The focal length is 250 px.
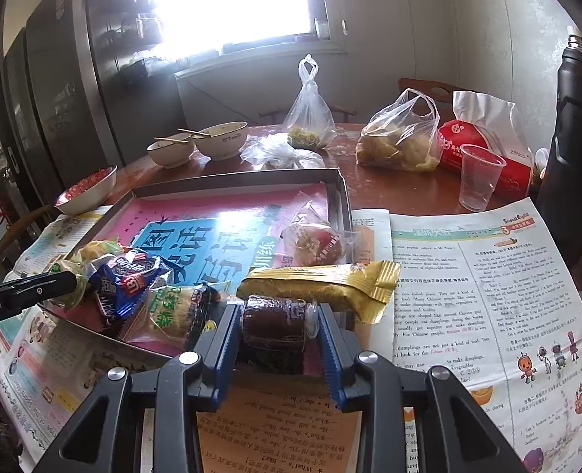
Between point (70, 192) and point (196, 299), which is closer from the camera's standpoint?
point (196, 299)

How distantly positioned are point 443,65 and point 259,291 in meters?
1.44

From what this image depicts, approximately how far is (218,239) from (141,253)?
0.08m

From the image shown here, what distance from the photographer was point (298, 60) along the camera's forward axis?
1.01 metres

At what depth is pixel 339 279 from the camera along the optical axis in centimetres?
12.4

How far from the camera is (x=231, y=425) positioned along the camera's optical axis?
0.372 feet

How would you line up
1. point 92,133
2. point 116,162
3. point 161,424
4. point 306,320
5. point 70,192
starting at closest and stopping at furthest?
1. point 161,424
2. point 306,320
3. point 70,192
4. point 92,133
5. point 116,162

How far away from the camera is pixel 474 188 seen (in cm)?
24.8

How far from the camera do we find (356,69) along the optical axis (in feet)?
3.27

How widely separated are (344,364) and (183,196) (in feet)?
1.01

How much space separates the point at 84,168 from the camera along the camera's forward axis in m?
0.76

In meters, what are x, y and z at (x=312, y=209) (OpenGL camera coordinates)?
(0.017, 0.021, -0.197)

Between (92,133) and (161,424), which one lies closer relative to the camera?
(161,424)

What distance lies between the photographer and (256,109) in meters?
1.19

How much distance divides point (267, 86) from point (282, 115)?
0.18 meters

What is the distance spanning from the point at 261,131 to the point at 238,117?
73.7 centimetres

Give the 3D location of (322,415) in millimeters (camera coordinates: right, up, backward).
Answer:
(20, -104, -116)

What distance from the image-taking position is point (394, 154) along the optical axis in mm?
335

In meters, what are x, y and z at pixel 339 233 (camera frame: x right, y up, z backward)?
(0.034, 0.003, -0.173)

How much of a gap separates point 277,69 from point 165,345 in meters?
1.30

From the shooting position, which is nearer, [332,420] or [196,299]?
[332,420]

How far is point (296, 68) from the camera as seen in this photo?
3.416 ft

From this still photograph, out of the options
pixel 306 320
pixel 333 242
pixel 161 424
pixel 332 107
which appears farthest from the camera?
pixel 332 107
